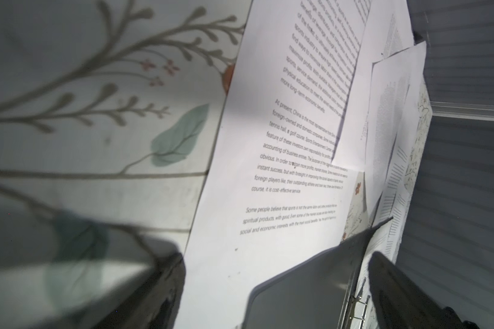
### I need to line up with the paper at (387,37). How far sideways in cm? Reply in plain English.
To line the gripper up with the paper at (387,37), it needs to move 13.8 cm to the right.

### How far apart are the jaw tips and the sheet at (397,73) in cm? Reply in plain English.
The sheet at (397,73) lies roughly 31.6 cm from the fingertips.

### In the wrist cam view, is the paper at (387,37) up or down from where the gripper points, and by how much in cm? Reply in plain English.
According to the wrist camera, the paper at (387,37) sits relative to the claw's center line at 8.8 cm up.

### Give the depth of the paper at (387,37) relative to the camera. Report lengths in cm. Reply in plain English.
The distance between the lens and the paper at (387,37) is 24.4 cm.

